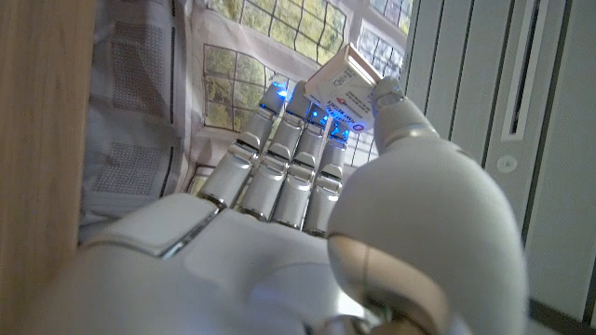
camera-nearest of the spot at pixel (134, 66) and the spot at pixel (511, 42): the spot at pixel (134, 66)
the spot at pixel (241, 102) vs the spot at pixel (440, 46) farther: the spot at pixel (440, 46)
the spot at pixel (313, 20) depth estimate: 549mm
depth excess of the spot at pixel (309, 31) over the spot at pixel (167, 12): 112mm
